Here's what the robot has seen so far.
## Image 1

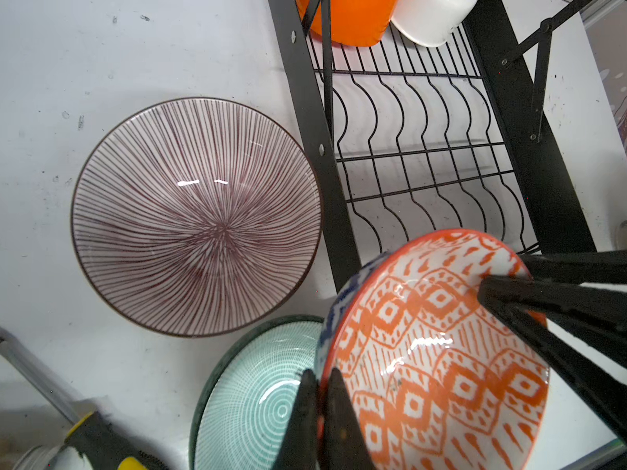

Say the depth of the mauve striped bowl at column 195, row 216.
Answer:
0.17 m
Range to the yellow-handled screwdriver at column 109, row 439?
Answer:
0.17 m
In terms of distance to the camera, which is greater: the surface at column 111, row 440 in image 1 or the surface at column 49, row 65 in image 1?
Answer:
The surface at column 49, row 65 in image 1
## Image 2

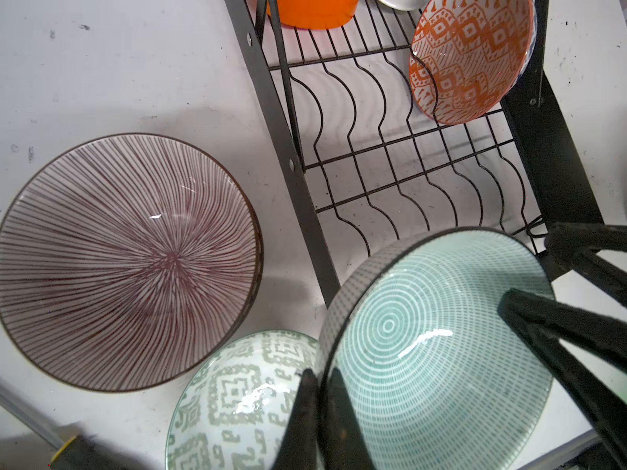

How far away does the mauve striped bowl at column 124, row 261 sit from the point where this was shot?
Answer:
0.17 m
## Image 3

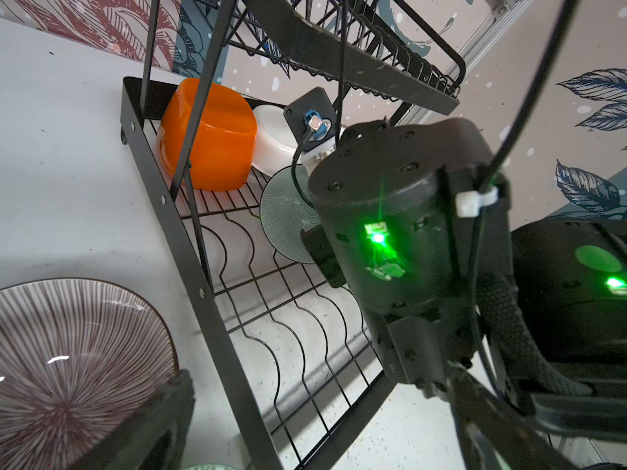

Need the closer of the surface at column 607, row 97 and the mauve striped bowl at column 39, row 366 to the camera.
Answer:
The mauve striped bowl at column 39, row 366
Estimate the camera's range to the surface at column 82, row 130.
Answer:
0.31 m
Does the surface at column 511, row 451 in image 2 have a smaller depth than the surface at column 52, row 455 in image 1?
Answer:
Yes
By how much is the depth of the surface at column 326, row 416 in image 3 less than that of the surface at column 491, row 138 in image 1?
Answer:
0.06 m
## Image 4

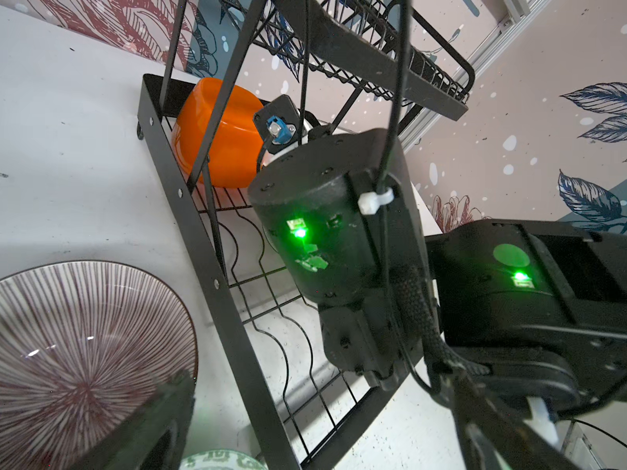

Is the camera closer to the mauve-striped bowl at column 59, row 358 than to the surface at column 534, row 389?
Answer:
No
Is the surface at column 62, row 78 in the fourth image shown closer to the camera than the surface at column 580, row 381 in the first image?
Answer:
No
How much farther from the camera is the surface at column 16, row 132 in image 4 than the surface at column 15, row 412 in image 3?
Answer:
0.11 m
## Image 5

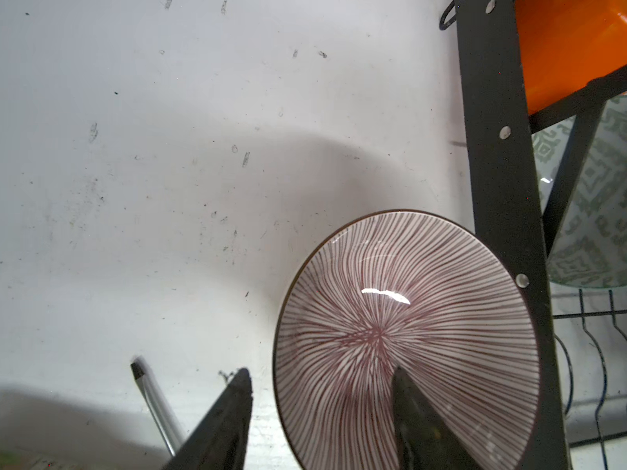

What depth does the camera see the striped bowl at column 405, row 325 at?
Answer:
0.15 m
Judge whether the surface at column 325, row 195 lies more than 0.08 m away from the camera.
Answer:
Yes
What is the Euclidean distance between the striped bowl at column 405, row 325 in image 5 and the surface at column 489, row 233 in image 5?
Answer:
0.10 m
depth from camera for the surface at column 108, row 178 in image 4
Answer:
0.29 m
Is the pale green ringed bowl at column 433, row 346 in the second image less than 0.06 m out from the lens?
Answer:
No
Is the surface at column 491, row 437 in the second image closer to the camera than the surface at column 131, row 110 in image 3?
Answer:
Yes
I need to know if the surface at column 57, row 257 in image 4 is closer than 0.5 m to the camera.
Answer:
Yes
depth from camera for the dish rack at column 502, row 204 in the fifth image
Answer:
0.18 m
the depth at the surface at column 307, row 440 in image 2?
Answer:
0.06 m
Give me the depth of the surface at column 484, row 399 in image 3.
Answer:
0.08 m
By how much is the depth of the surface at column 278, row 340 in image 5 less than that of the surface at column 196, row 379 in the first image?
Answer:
0.09 m
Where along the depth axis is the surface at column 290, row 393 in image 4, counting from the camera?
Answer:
0.27 m
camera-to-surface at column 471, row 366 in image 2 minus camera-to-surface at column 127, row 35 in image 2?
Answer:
-0.09 m
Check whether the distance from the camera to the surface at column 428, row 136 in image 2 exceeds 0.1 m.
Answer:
Yes
